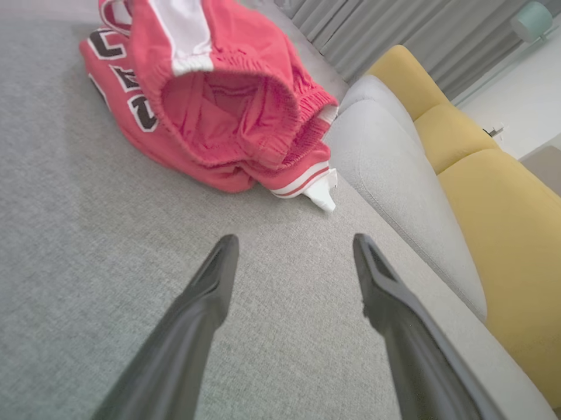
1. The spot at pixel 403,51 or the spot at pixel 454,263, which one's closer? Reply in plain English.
Measured from the camera, the closer of the spot at pixel 454,263 and the spot at pixel 403,51 is the spot at pixel 454,263.
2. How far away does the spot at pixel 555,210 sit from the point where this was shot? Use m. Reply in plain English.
Measured from the camera, the spot at pixel 555,210 is 0.862 m away.
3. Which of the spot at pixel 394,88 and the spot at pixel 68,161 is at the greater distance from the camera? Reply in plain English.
Given the spot at pixel 394,88 and the spot at pixel 68,161, the farther one from the lens is the spot at pixel 394,88.
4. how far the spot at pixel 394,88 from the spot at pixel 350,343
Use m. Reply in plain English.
In the real scene, the spot at pixel 394,88 and the spot at pixel 350,343 are separated by 2.781 m, point to point.
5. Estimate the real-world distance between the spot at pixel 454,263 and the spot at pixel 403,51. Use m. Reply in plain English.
The distance from the spot at pixel 454,263 to the spot at pixel 403,51 is 2.404 m.
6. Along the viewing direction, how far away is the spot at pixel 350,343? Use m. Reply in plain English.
The spot at pixel 350,343 appears at a camera distance of 0.212 m.
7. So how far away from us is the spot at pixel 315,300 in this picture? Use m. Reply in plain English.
From the viewpoint of this photo, the spot at pixel 315,300 is 0.215 m away.
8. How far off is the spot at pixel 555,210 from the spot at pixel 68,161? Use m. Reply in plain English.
A string stretched from the spot at pixel 68,161 to the spot at pixel 555,210 would measure 1.235 m.
